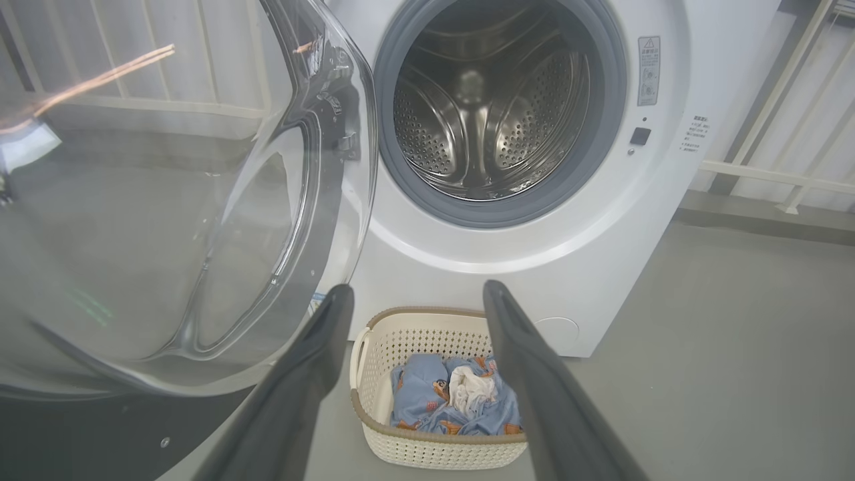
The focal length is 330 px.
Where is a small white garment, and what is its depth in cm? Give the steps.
Position in the image: (470, 388)
Edges: (449, 383), (487, 401)
Span in pixels = sqrt((487 - 449)**2 + (401 - 383)**2) = 42 px
Actual span ~ 6.4 cm
Distance = focal length * actual span / span in pixels = 330 * 6.4 / 42 = 50.3 cm
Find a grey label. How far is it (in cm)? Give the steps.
Position in the image: (648, 42)
Edges: (648, 105), (649, 37)
Span in pixels = sqrt((649 - 648)**2 + (105 - 37)**2) = 68 px
Actual span ~ 7.9 cm
Distance = focal length * actual span / span in pixels = 330 * 7.9 / 68 = 38.3 cm
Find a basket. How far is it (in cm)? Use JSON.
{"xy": [446, 333], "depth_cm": 58.8}
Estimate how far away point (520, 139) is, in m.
0.494
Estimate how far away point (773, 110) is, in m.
1.146
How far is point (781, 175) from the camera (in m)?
1.226
